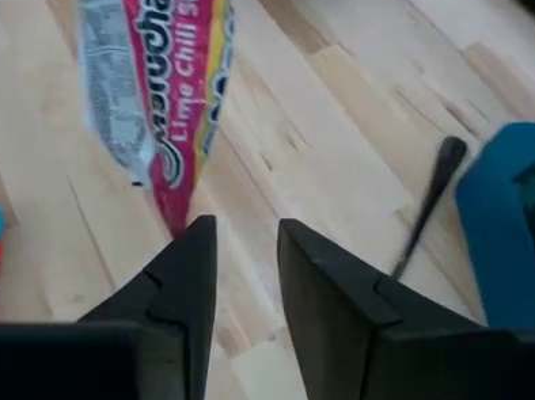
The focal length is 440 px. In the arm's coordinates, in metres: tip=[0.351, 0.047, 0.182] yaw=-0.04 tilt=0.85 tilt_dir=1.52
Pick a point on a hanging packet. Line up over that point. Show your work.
Hanging packet: at (158, 64)
Where the gripper would land: (220, 333)
Error right in the image ≈ -0.025 m
Error up in the image ≈ 0.052 m
Image right, in the arm's axes = (cos(yaw), sin(yaw)) = (cos(-0.04), sin(-0.04)) = (0.999, -0.040)
Image up, in the arm's axes = (-sin(yaw), cos(yaw)) = (0.040, 0.999)
Move = error right · image right + error up · image up = -0.025 · (0.999, -0.040) + 0.052 · (0.040, 0.999) = (-0.023, 0.053) m
New position = tip + move = (0.351, 0.047) + (-0.023, 0.053) = (0.328, 0.100) m
Distance to move = √((-0.023)² + 0.053²) = 0.058 m
Lined up to begin with (within 0.02 m)? 0.058 ≥ 0.02, so no
